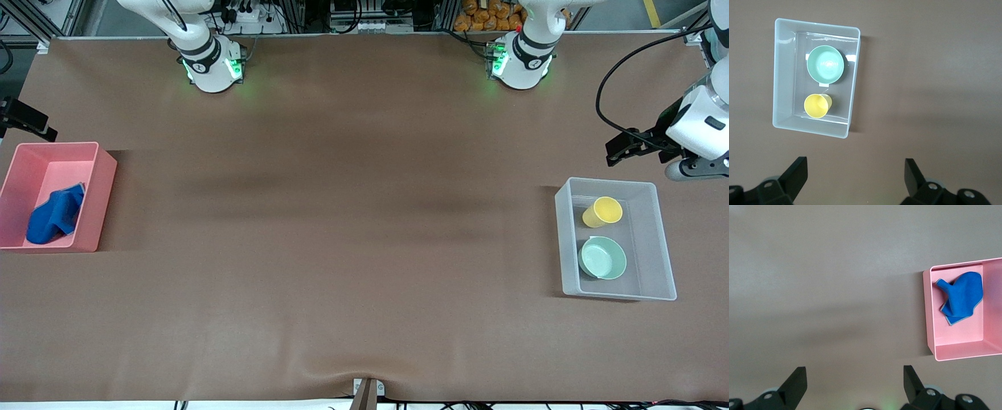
- What's the distance from my viewpoint to the pink bin at [931, 333]? Tell me briefly.
- The depth of the pink bin at [931, 333] is 57.4 cm.
- What's the distance from my viewpoint to the point at [947, 301]? Tell me briefly.
- The depth of the point at [947, 301] is 60.2 cm.
- What's the distance from my viewpoint to the point at [871, 341]? Tell me briefly.
- The depth of the point at [871, 341] is 66.0 cm.
- What's the distance from my viewpoint to the point at [832, 276]? Tell me briefly.
- The depth of the point at [832, 276] is 62.0 cm.
